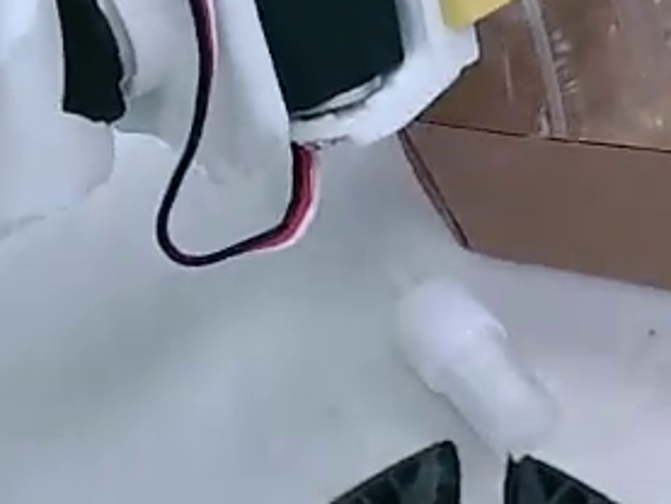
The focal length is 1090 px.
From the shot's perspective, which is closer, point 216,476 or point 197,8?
point 197,8

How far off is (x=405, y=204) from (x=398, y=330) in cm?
4.2

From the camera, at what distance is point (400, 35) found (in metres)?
0.170

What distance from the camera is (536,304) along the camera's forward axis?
259 millimetres

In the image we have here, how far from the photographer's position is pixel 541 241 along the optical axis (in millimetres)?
253

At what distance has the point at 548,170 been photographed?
0.227 m

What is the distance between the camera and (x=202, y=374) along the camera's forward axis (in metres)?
0.290

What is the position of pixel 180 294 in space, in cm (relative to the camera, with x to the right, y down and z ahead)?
(-4.2, 1.2, 31.0)

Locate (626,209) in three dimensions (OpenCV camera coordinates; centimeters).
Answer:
(6.1, -0.9, 22.5)

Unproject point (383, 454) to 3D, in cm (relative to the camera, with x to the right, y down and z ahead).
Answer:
(1.1, 4.7, 25.1)

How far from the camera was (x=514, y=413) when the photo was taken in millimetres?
242

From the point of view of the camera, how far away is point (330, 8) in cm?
16.4

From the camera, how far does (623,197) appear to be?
221mm

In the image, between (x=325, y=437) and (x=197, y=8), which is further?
(x=325, y=437)

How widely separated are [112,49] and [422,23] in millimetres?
44

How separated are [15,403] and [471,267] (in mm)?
129

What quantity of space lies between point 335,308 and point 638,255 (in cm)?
8.3

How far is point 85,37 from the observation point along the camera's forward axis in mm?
160

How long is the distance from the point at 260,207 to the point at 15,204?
6.38 inches

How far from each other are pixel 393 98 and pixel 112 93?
0.041 m

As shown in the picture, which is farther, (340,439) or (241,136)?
(340,439)
